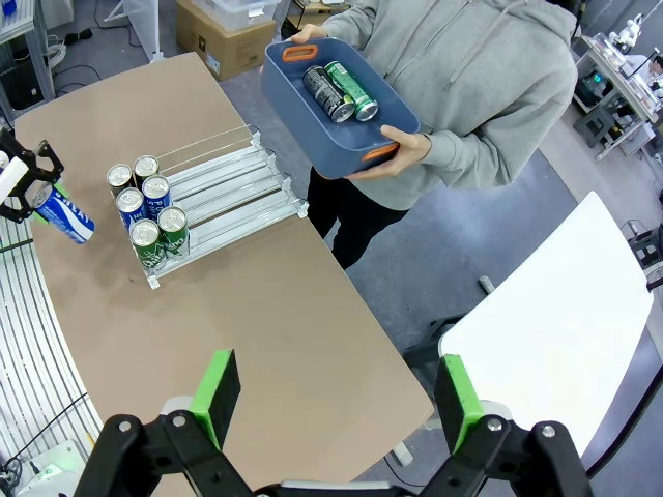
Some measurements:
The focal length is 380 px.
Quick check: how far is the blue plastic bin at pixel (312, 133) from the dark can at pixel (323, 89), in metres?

~0.123 metres.

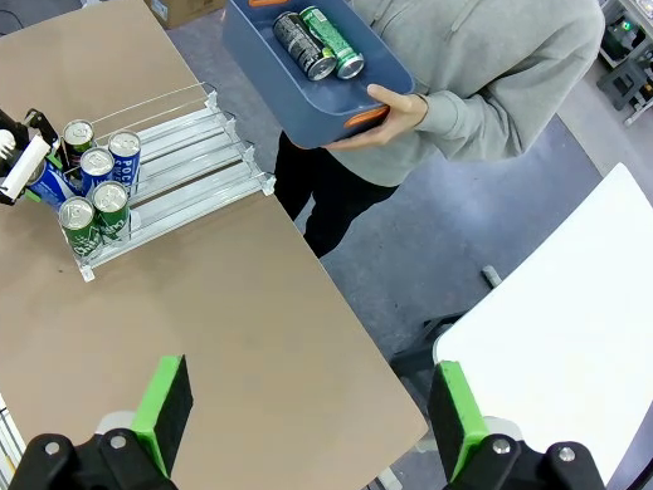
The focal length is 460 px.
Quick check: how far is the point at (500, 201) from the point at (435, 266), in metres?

~0.644 metres.

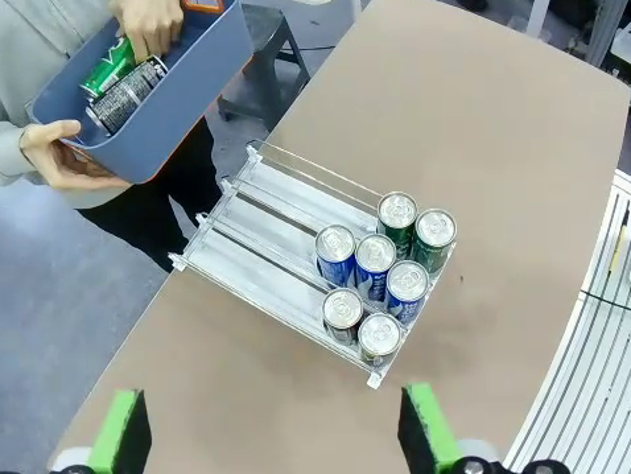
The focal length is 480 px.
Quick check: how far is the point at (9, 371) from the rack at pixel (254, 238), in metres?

~1.544 metres.

